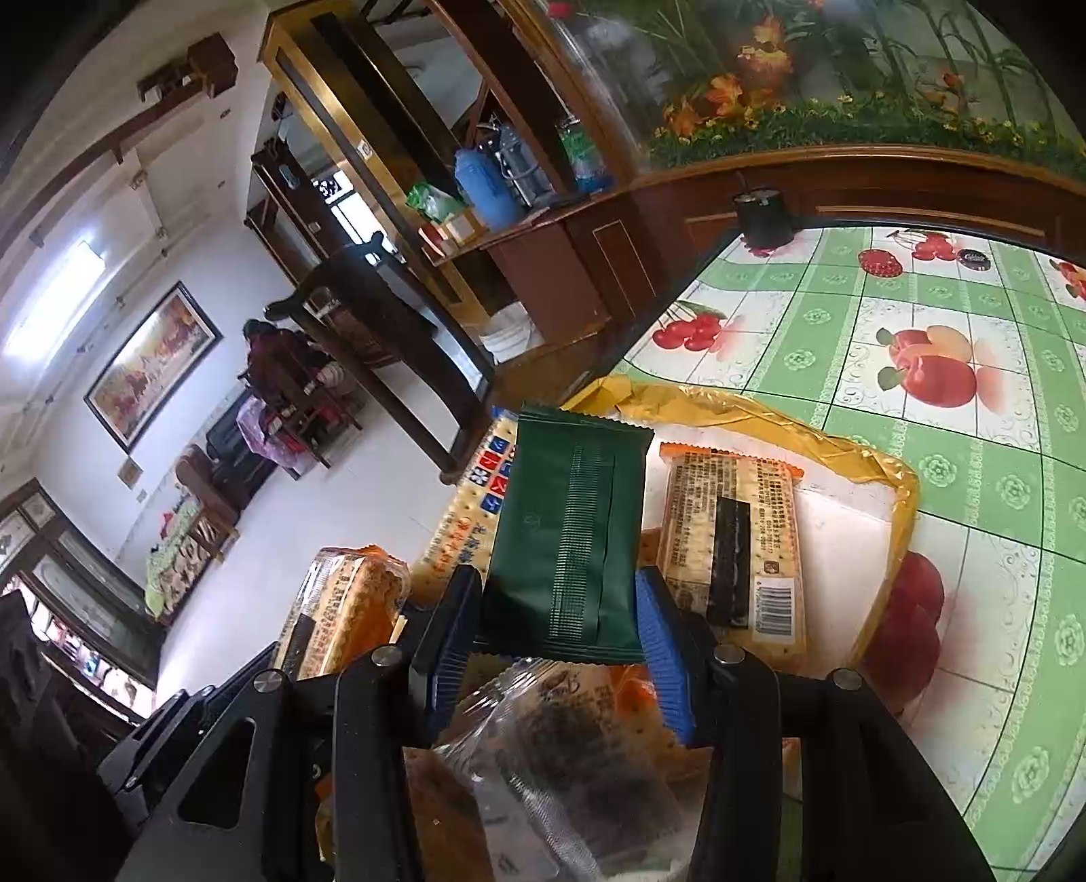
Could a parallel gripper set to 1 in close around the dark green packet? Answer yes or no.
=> no
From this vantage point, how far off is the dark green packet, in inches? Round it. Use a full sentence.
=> The scene depth at the dark green packet is 5 in.
